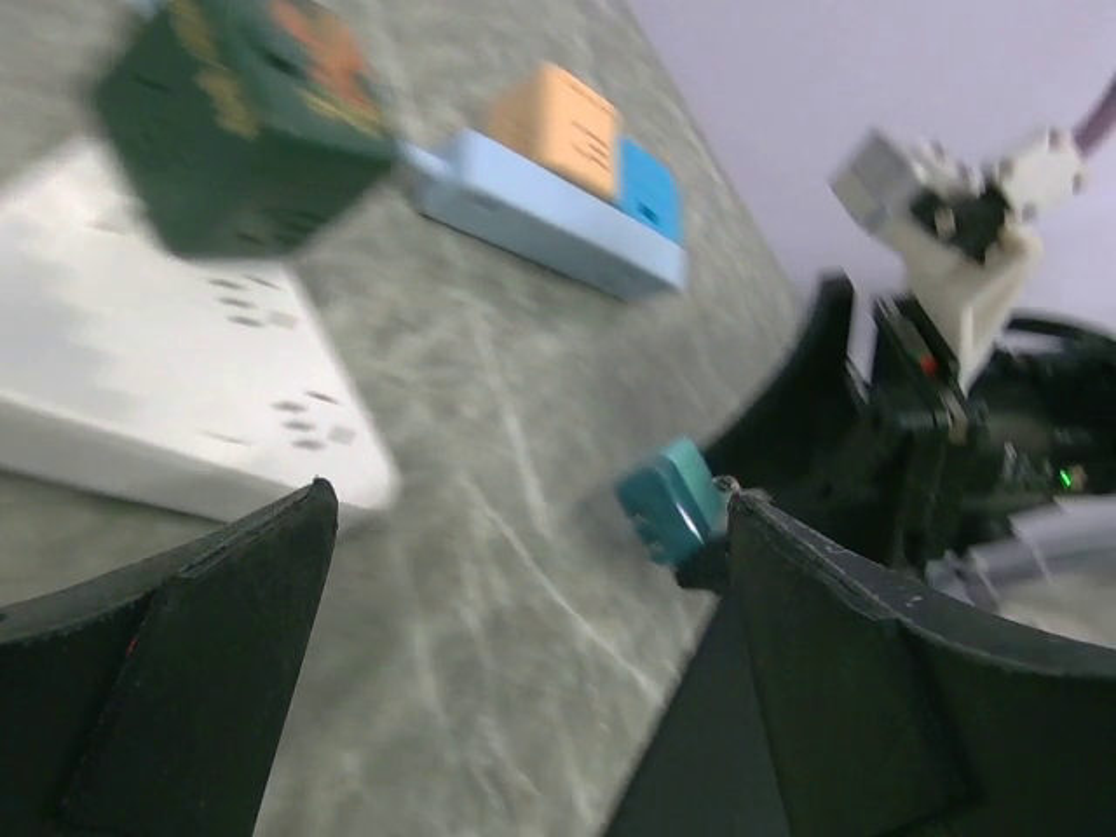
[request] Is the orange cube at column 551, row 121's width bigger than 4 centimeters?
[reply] yes
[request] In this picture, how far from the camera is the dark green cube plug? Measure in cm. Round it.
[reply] about 16 centimeters
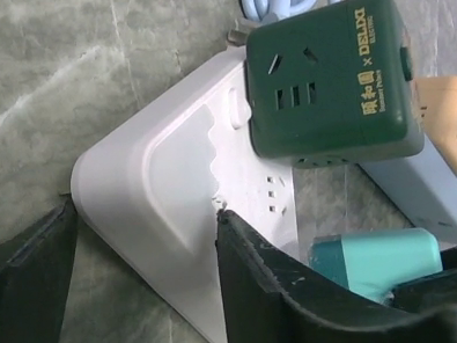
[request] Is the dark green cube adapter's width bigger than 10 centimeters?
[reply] no
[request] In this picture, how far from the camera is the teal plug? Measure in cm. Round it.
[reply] about 16 centimeters
